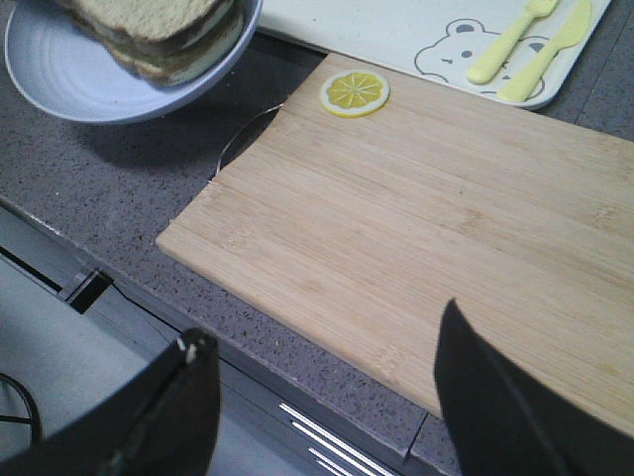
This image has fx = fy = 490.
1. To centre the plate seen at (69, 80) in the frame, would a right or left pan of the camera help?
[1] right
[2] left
2
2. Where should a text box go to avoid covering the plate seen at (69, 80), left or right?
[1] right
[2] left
1
